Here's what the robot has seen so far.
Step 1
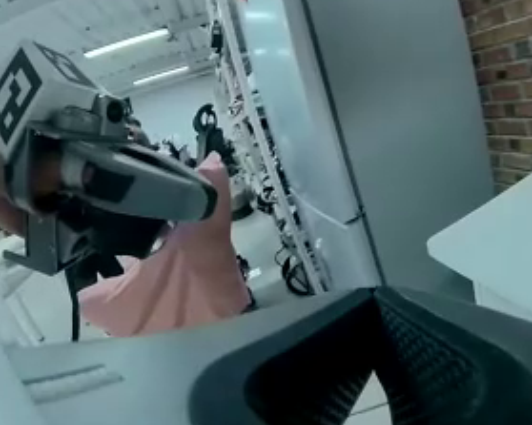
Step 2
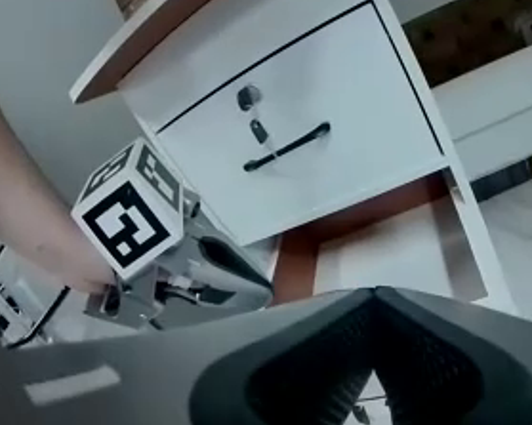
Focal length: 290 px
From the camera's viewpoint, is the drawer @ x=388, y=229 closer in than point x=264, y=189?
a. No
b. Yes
a

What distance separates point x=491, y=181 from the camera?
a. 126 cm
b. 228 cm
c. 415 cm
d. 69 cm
d

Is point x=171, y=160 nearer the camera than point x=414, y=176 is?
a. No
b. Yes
a

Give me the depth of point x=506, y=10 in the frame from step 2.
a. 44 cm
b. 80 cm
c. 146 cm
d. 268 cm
a

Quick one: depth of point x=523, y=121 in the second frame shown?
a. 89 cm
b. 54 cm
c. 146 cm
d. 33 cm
b

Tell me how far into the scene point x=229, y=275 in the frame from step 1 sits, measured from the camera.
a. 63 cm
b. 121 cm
b

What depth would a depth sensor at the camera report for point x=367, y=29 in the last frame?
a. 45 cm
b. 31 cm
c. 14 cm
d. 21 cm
d

